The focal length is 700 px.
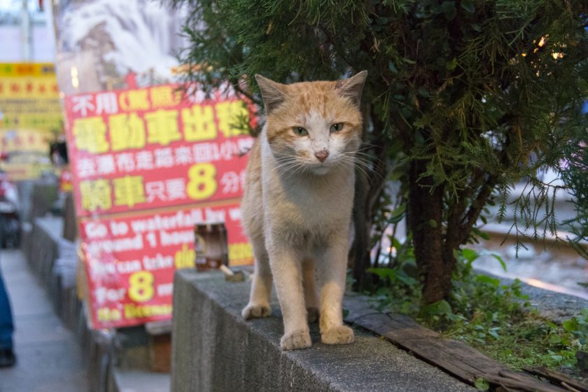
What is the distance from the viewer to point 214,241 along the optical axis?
13.7 ft

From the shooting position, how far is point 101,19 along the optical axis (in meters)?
4.79

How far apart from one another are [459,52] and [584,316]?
3.37ft

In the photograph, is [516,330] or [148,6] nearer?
[516,330]

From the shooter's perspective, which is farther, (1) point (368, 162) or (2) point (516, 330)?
(1) point (368, 162)

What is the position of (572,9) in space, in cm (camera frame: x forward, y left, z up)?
(199, -79, 53)

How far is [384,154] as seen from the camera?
11.3 feet

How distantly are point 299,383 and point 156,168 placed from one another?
2.98 m

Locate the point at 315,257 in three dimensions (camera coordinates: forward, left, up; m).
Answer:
(2.64, -0.08, -0.23)

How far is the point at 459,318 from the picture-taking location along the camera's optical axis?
2654 mm

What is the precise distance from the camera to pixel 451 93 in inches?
99.8

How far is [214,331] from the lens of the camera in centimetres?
316

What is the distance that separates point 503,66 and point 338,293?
3.18 ft

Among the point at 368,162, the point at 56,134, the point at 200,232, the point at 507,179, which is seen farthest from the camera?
the point at 56,134

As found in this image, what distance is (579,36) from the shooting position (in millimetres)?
2035

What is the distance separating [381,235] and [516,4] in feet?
6.30

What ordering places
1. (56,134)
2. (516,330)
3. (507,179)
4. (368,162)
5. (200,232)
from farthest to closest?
1. (56,134)
2. (200,232)
3. (368,162)
4. (516,330)
5. (507,179)

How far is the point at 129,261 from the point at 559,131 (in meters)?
3.43

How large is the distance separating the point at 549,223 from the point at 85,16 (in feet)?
12.1

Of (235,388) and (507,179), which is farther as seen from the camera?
(235,388)

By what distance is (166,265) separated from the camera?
494cm

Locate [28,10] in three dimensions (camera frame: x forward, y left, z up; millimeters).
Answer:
(15922, 6061, 4224)

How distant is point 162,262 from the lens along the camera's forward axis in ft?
16.2
